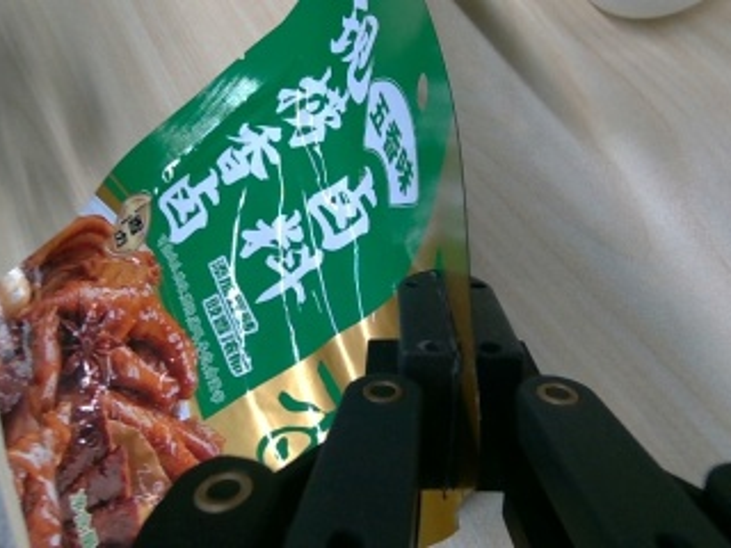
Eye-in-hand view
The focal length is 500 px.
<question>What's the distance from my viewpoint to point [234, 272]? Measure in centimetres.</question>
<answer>Roughly 16.2cm.</answer>
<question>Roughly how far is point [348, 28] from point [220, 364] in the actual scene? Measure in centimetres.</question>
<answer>It comes to 11.4cm.</answer>
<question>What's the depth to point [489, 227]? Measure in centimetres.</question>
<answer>I'd estimate 14.5cm.</answer>
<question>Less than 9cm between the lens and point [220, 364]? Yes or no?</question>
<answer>no</answer>
